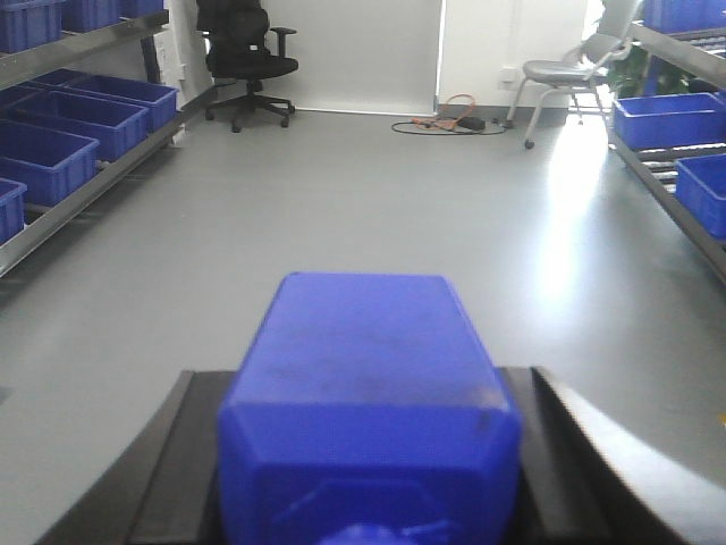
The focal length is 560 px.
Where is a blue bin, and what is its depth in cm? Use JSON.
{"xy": [369, 417], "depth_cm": 7.3}
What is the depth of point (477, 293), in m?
2.026
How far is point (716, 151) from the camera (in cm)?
269.6
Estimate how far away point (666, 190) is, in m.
2.256
